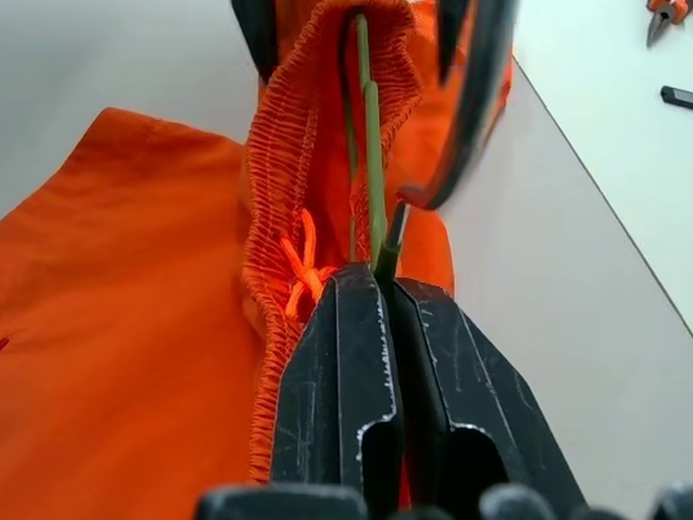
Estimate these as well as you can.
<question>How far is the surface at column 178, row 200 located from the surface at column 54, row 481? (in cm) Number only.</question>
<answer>14.1</answer>
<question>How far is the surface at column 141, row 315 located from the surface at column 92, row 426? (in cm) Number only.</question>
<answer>5.3</answer>
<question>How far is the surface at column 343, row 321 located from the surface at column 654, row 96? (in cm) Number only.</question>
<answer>44.3</answer>
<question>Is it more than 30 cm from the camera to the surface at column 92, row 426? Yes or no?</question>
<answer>No</answer>
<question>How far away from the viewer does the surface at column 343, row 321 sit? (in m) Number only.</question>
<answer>0.072</answer>
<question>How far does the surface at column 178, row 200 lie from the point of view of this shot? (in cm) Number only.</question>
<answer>27.2</answer>
